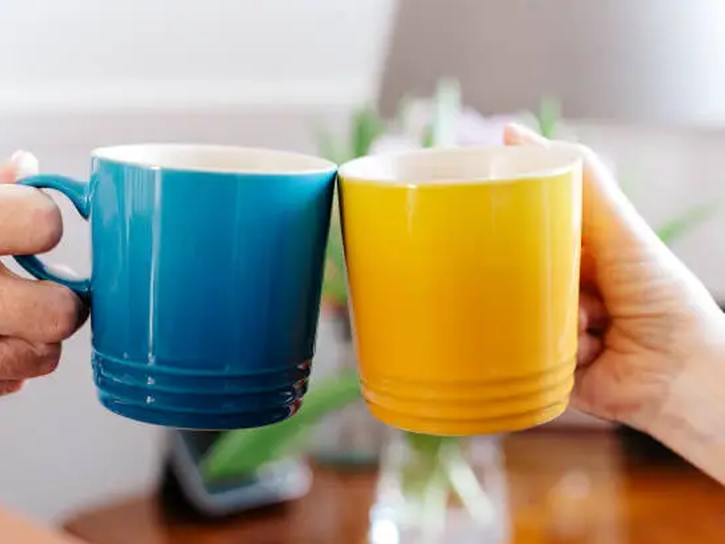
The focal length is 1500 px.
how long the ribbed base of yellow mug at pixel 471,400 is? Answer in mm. 71
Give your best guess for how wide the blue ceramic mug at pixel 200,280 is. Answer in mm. 99
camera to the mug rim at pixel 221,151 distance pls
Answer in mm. 602
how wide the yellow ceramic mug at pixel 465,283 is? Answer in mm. 79
